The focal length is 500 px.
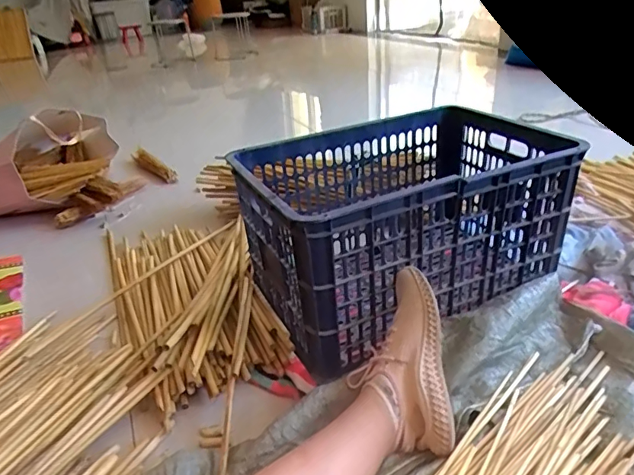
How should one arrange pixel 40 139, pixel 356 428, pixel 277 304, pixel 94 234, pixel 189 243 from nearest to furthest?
pixel 356 428, pixel 277 304, pixel 189 243, pixel 94 234, pixel 40 139

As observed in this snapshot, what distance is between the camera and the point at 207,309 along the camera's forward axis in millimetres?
827

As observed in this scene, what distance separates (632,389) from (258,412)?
51.6 centimetres

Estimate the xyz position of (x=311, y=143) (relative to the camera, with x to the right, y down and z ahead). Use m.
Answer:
(-0.011, -0.174, 0.919)

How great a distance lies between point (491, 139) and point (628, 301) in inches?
14.11

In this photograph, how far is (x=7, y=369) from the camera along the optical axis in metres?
0.811

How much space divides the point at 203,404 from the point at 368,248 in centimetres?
34.7

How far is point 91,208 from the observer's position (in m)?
1.334

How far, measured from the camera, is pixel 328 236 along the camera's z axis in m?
0.623

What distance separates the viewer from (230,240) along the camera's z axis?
1116mm

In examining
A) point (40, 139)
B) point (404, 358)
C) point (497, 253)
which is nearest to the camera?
point (404, 358)

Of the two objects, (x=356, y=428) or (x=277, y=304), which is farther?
(x=277, y=304)

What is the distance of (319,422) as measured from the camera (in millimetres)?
654

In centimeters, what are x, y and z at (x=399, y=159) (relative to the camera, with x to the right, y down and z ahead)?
(16.8, -15.9, 101.4)

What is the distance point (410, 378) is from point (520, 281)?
12.25 inches

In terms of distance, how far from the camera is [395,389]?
24.76 inches

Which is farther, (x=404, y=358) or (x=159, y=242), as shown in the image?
(x=159, y=242)

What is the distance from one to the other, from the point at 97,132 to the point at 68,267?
0.527 metres

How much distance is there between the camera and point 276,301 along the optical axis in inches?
33.71

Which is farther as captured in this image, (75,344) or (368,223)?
(75,344)

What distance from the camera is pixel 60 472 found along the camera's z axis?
63.0cm

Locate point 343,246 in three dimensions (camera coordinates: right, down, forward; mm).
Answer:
(34, 11, 643)

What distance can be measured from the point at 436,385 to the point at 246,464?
252mm
